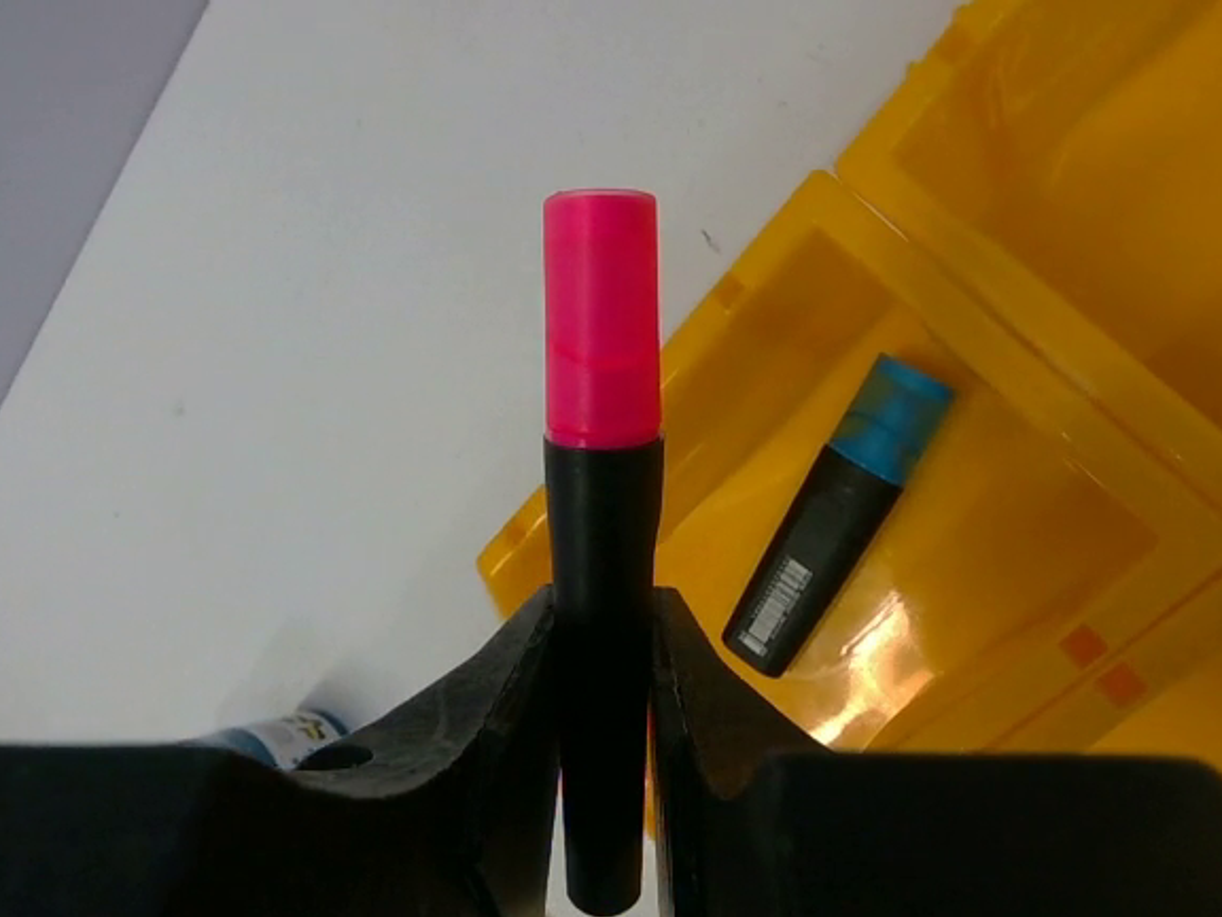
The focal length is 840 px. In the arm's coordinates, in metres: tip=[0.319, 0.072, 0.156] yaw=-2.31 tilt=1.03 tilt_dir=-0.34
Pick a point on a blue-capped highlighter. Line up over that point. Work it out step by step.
Blue-capped highlighter: pixel (856, 482)
Spot straight below the gripper: (840, 580)
Offset right in the picture ≈ 0.006 m
Offset up in the picture ≈ 0.029 m
Picture right, in the arm's axes = (cos(yaw), sin(yaw)) = (cos(-2.31), sin(-2.31)) = (-0.674, -0.739)
Picture up, in the arm's axes = (-sin(yaw), cos(yaw)) = (0.739, -0.674)
Move = offset right * picture right + offset up * picture up = 0.006 * (-0.674, -0.739) + 0.029 * (0.739, -0.674) = (0.017, -0.024) m
Target = tip + move = (0.319, 0.072) + (0.017, -0.024) = (0.336, 0.048) m
Distance to move = sqrt(0.017^2 + (-0.024)^2) = 0.029 m
Lined up before the move (within 0.02 m)? 0.029 >= 0.02, so no
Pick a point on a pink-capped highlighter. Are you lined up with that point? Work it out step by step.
Pink-capped highlighter: pixel (605, 446)
Spot straight below the gripper: (840, 580)
Offset right in the picture ≈ 0.024 m, ignoring height (the point only appears left of the landing spot because of the viewpoint)
Offset up in the picture ≈ 0.024 m
Picture right, in the arm's axes = (cos(yaw), sin(yaw)) = (cos(-2.31), sin(-2.31)) = (-0.674, -0.739)
Picture up, in the arm's axes = (-sin(yaw), cos(yaw)) = (0.739, -0.674)
Move = offset right * picture right + offset up * picture up = 0.024 * (-0.674, -0.739) + 0.024 * (0.739, -0.674) = (0.002, -0.034) m
Target = tip + move = (0.319, 0.072) + (0.002, -0.034) = (0.321, 0.038) m
Distance to move = sqrt(0.002^2 + (-0.034)^2) = 0.034 m
Lined up (within 0.02 m)? 0.034 >= 0.02, so no
